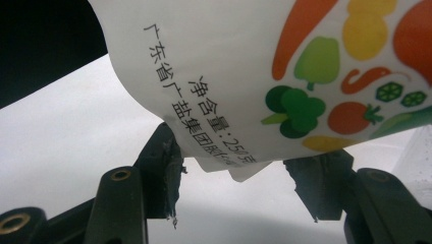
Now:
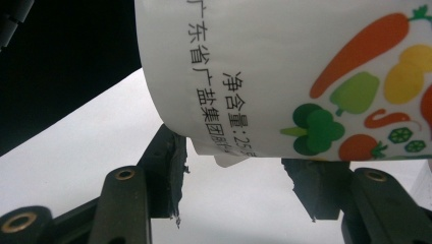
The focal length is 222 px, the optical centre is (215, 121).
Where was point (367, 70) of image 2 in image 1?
moved
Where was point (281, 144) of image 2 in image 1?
moved
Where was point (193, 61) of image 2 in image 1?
moved
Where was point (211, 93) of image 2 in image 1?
moved
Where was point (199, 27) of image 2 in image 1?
moved
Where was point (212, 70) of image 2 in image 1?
moved
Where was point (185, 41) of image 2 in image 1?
moved
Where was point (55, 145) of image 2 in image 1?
[35, 113]
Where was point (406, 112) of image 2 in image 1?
moved
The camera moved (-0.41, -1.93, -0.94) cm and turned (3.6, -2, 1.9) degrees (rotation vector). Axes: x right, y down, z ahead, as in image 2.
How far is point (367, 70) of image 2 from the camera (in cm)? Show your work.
Same point in image 1: it moved, so can't triangulate
Estimated depth: about 5.1 cm
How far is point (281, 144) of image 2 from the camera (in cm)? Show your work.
Same point in image 1: it moved, so can't triangulate
Estimated depth: about 6.6 cm
